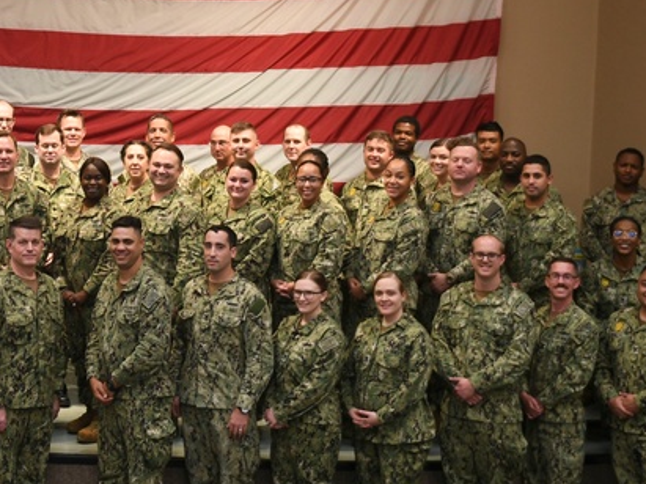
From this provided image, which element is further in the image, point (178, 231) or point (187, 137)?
point (187, 137)

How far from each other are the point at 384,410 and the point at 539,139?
445 cm

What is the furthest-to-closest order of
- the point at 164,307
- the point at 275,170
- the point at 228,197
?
the point at 275,170 > the point at 228,197 > the point at 164,307

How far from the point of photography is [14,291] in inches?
242

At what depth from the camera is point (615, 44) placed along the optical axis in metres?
9.97

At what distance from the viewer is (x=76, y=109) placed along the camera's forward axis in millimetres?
9499

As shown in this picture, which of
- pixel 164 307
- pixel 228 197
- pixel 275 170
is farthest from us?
pixel 275 170

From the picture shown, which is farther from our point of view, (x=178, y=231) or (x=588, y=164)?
(x=588, y=164)

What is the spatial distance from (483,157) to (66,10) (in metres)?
3.39

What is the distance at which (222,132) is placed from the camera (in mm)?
8087

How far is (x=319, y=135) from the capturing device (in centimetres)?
967

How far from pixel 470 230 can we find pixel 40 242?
249 centimetres

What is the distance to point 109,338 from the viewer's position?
6.18m

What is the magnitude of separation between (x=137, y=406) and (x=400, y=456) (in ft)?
4.49

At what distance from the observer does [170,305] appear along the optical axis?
6.17m

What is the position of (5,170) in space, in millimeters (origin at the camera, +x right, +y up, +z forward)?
(-1819, 409, 7002)

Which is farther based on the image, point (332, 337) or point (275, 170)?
point (275, 170)

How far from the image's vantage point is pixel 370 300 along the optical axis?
7.32m

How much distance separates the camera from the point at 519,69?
10196 millimetres

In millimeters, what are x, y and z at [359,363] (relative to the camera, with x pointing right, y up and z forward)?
(175, -617, 6444)

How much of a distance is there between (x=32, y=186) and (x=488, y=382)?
2.82 metres

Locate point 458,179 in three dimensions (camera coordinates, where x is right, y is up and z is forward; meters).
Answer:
(0.77, 0.36, 7.37)

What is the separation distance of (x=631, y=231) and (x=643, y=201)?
93cm
